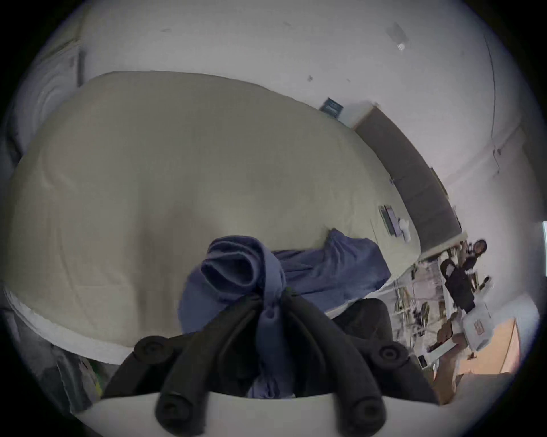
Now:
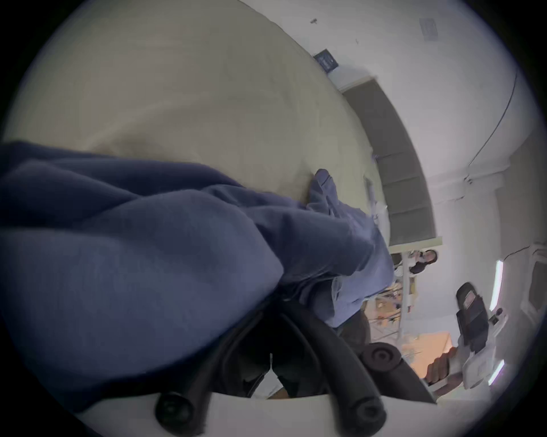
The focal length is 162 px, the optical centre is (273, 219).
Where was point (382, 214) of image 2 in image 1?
[406, 228]
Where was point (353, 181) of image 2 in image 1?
[362, 220]
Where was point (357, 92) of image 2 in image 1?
[365, 125]
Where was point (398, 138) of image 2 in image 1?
[407, 155]
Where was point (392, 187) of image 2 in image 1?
[413, 202]
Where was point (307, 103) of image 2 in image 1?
[319, 188]
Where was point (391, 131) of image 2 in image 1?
[400, 151]
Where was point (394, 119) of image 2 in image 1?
[399, 139]
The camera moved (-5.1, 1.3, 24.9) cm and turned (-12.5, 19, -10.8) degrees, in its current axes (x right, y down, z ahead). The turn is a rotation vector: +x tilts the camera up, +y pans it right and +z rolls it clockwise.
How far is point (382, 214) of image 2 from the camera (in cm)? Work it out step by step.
Match in image 1: (406, 228)
Lens distortion: too large to triangulate
Estimated depth ~ 62.4 cm
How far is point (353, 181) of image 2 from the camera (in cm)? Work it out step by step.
Match in image 1: (362, 220)
Lens distortion: too large to triangulate
Estimated depth ~ 34.2 cm
